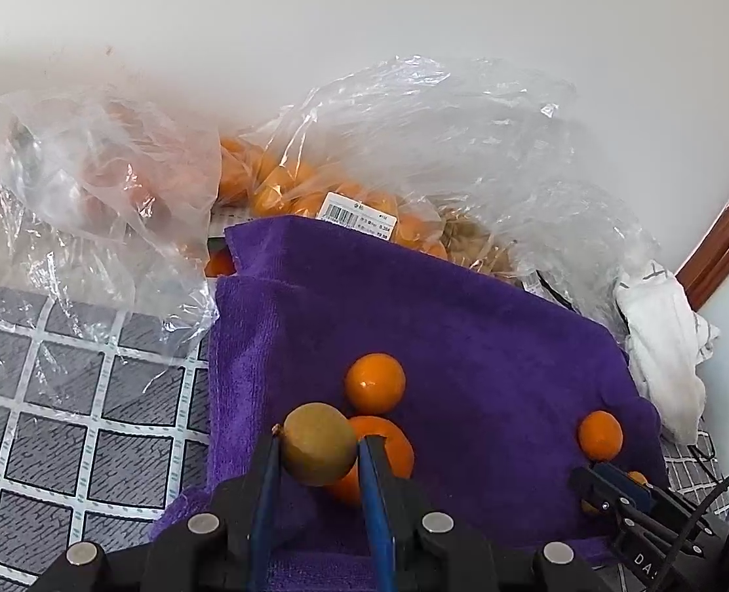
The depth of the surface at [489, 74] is 0.272 metres.
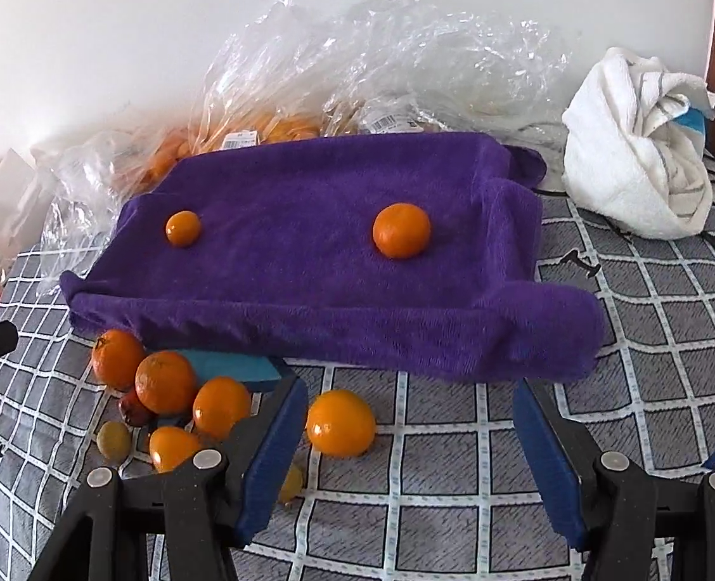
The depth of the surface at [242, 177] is 0.380 metres.
